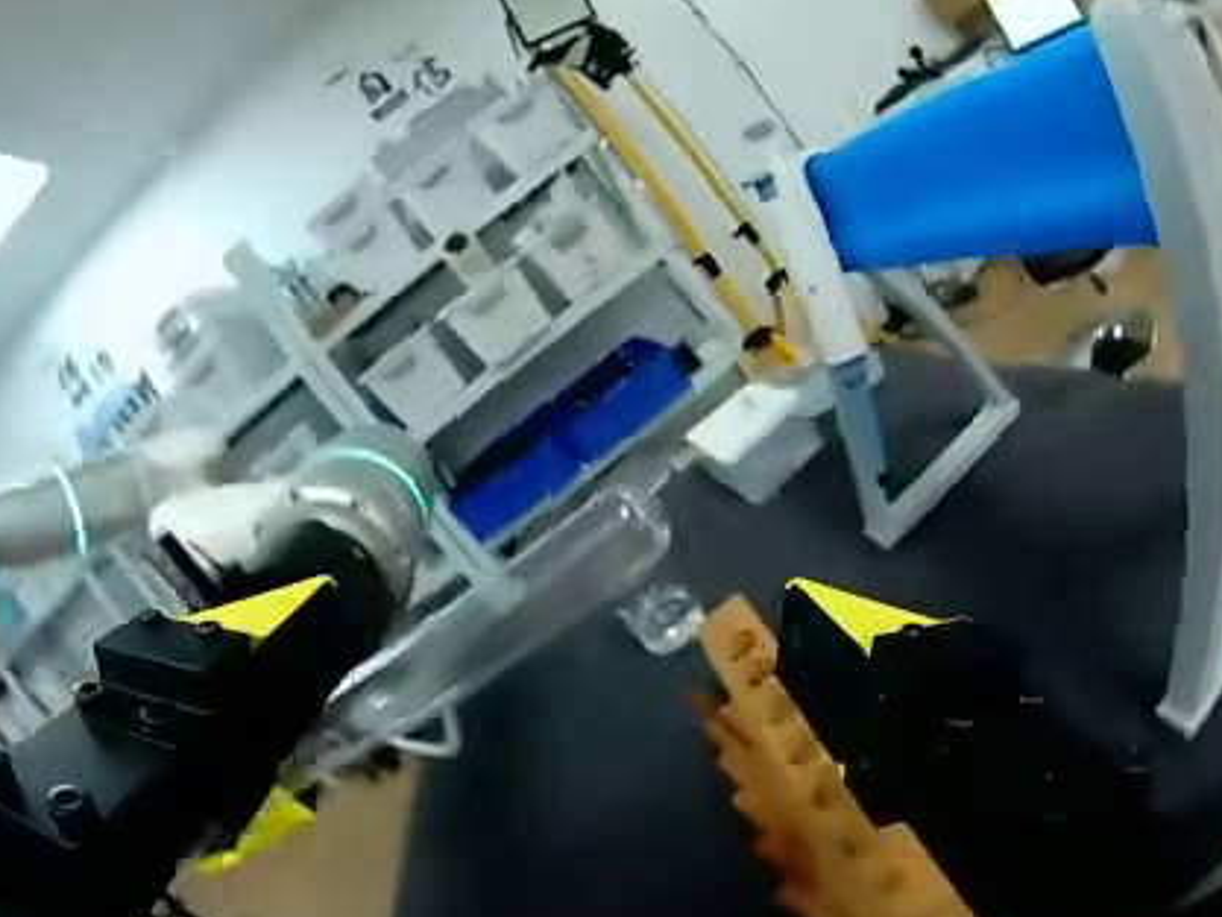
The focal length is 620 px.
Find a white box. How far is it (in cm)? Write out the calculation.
Location: (502, 314)
Endpoints: (468, 340), (531, 292)
Span in the image = √((531 - 468)² + (340 - 292)²) = 79 px
True span ≈ 23.6 cm
Distance = focal length · true span / span in the image = 620 · 23.6 / 79 = 185.2 cm
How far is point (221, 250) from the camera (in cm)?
231.3
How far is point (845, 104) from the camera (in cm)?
241.3
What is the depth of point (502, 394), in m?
2.444
